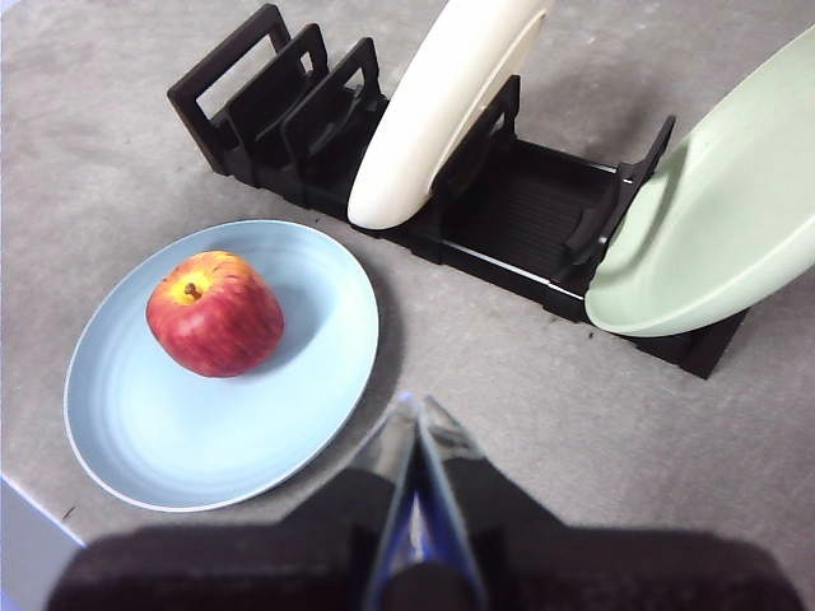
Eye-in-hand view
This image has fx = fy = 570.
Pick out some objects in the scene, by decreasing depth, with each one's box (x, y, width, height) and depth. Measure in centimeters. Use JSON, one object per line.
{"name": "black dish rack", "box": [168, 5, 578, 373], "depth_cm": 39.6}
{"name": "light blue plate", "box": [65, 220, 313, 292], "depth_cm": 35.0}
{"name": "red apple", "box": [146, 251, 138, 126], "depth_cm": 31.4}
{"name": "light green plate", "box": [586, 27, 229, 309], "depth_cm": 30.6}
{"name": "white plate", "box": [348, 0, 206, 229], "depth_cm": 24.5}

